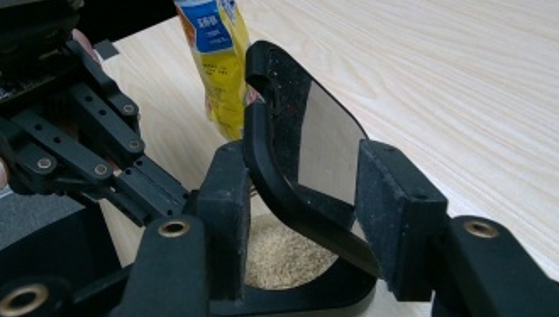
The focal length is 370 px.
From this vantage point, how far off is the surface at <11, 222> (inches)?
approx. 42.9 inches
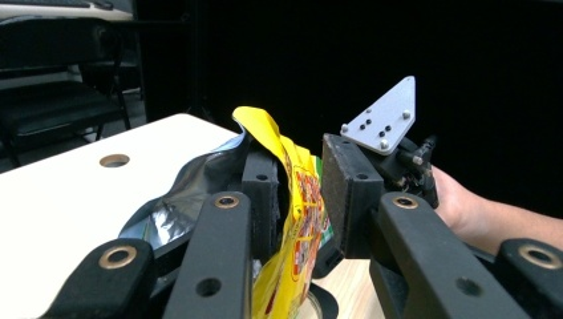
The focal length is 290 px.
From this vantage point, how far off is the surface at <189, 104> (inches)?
approx. 60.1 inches
